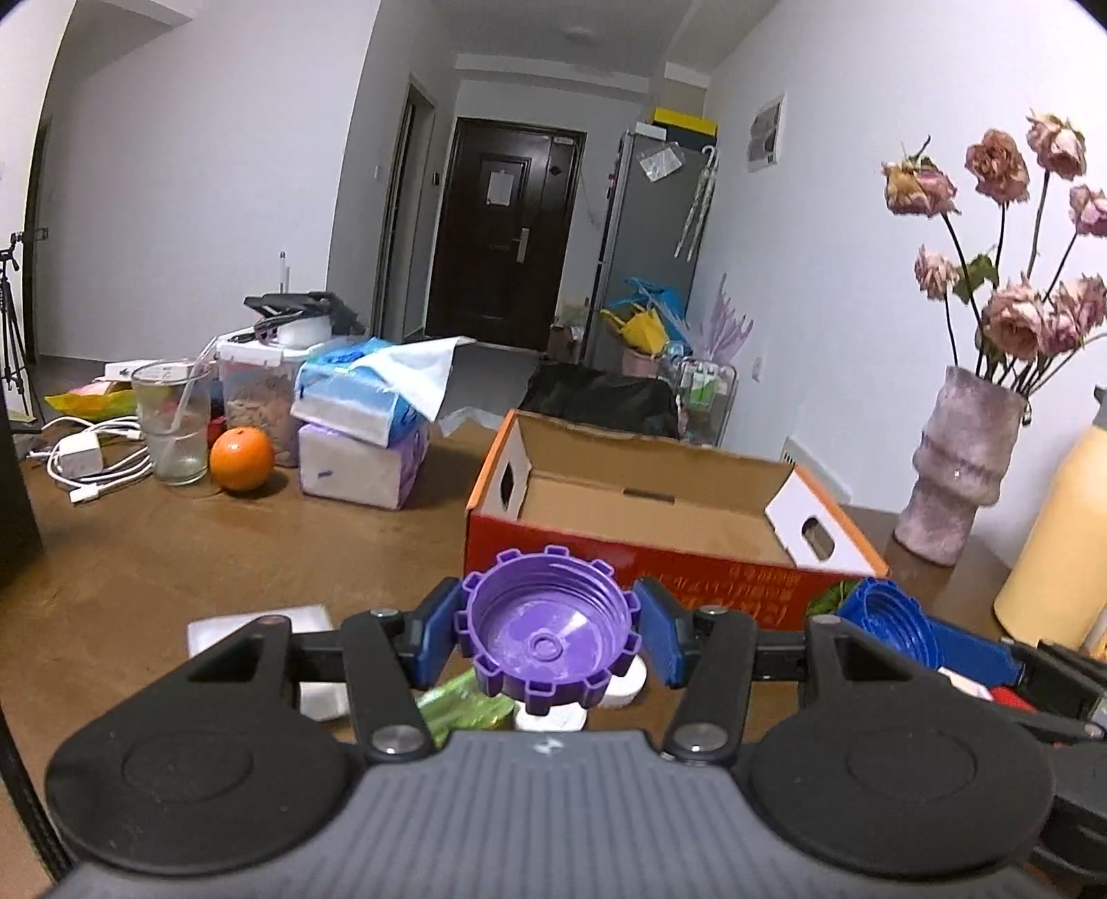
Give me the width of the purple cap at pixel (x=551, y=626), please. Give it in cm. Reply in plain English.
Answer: The purple cap at pixel (x=551, y=626) measures 4.8 centimeters across.
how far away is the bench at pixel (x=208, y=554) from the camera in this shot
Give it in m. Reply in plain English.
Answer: The bench at pixel (x=208, y=554) is at a depth of 0.331 meters.
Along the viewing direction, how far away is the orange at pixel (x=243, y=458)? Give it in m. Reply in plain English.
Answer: The range from the camera to the orange at pixel (x=243, y=458) is 0.402 meters.
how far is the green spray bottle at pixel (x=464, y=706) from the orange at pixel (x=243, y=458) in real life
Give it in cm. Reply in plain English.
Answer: From the orange at pixel (x=243, y=458) to the green spray bottle at pixel (x=464, y=706) it is 31.0 centimeters.
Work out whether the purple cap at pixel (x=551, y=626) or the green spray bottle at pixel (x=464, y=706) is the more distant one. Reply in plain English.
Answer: Given the purple cap at pixel (x=551, y=626) and the green spray bottle at pixel (x=464, y=706), the farther one from the lens is the green spray bottle.
